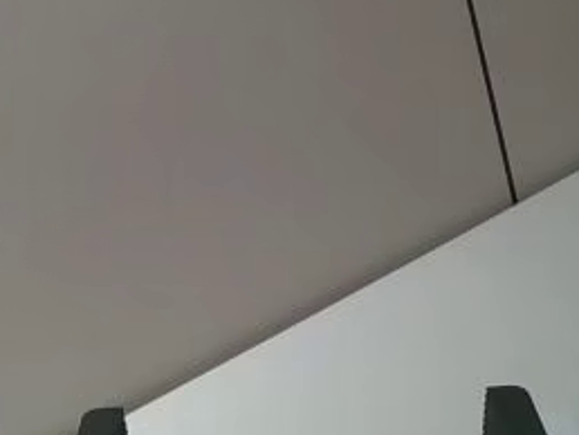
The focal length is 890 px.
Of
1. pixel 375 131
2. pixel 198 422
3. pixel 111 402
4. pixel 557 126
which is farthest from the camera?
pixel 557 126

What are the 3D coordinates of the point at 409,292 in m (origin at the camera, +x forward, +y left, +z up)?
(0.561, -0.074, -0.046)

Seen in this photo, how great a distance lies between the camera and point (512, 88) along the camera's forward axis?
635mm

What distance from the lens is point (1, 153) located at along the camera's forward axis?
0.475m

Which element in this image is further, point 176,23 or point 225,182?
point 225,182

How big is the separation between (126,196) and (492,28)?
28.4cm

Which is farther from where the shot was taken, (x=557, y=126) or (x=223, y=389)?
(x=557, y=126)

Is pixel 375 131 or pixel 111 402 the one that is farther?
pixel 375 131

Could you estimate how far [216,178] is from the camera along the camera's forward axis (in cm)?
53.9

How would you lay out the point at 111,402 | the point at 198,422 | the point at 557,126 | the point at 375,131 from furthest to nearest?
the point at 557,126
the point at 375,131
the point at 111,402
the point at 198,422

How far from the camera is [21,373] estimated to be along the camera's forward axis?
0.507 meters

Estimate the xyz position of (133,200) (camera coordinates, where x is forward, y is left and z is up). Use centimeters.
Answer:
(51.7, 9.1, 1.0)

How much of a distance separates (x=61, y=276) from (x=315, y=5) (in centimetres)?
22.5

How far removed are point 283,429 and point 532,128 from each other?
12.26 inches

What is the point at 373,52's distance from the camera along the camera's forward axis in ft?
1.880

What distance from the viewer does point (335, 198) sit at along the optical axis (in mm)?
583

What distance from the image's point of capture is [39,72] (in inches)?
18.68

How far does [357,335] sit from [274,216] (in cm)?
9.1

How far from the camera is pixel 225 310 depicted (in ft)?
1.840

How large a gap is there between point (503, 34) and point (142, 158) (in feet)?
0.907

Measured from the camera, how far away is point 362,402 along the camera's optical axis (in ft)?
1.555

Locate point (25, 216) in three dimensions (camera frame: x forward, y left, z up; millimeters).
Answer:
(489, 147, 1)

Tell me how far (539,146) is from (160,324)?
31.0cm
